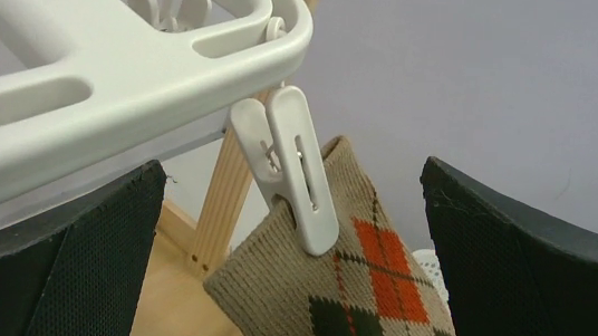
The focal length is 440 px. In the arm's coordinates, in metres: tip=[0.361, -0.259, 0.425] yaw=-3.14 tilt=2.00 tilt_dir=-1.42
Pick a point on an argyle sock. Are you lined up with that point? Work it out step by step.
Argyle sock: pixel (356, 312)
Where the gripper would land if lowered vertically: (288, 168)
Error right in the image ≈ 0.035 m
Error up in the image ≈ -0.023 m
Image right, in the arm's axes = (cos(yaw), sin(yaw)) = (cos(-3.14), sin(-3.14)) = (-1.000, -0.002)
Image up, in the arm's axes = (-sin(yaw), cos(yaw)) = (0.002, -1.000)
Move = error right · image right + error up · image up = 0.035 · (-1.000, -0.002) + (-0.023) · (0.002, -1.000) = (-0.035, 0.023) m
Target = tip + move = (0.361, -0.259) + (-0.035, 0.023) = (0.326, -0.236) m
Length of the move = √((-0.035)² + 0.023²) = 0.042 m
Lined up (within 0.02 m)? 0.042 ≥ 0.02, so no
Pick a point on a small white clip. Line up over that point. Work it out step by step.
Small white clip: pixel (273, 131)
Where the gripper would land if lowered vertically: (288, 168)
Error right in the image ≈ -0.009 m
Error up in the image ≈ -0.002 m
Image right, in the arm's axes = (cos(yaw), sin(yaw)) = (cos(-3.14), sin(-3.14)) = (-1.000, -0.002)
Image up, in the arm's axes = (-sin(yaw), cos(yaw)) = (0.002, -1.000)
Move = error right · image right + error up · image up = -0.009 · (-1.000, -0.002) + (-0.002) · (0.002, -1.000) = (0.009, 0.002) m
Target = tip + move = (0.361, -0.259) + (0.009, 0.002) = (0.370, -0.257) m
Length of the move = √(0.009² + 0.002²) = 0.009 m
Already lined up (within 0.02 m)? 0.009 < 0.02, so yes
